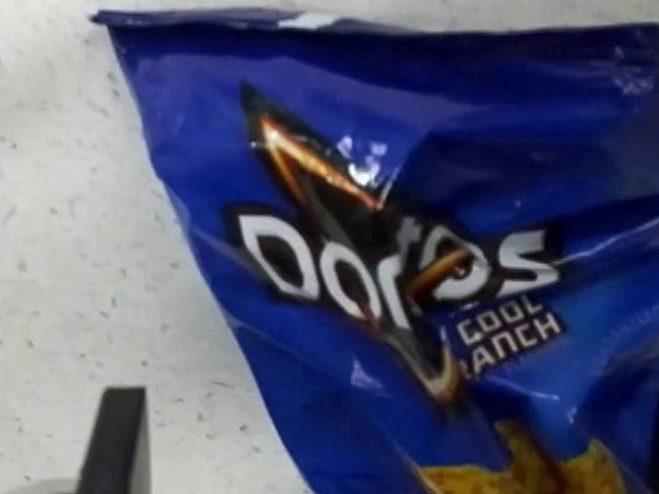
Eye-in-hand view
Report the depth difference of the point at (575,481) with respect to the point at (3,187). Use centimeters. -5
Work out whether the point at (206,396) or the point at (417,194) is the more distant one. point at (206,396)
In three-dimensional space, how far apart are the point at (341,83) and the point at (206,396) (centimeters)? 12
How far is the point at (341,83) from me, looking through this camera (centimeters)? 16
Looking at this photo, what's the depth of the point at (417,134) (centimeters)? 15
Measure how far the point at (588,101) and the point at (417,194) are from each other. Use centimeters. 3
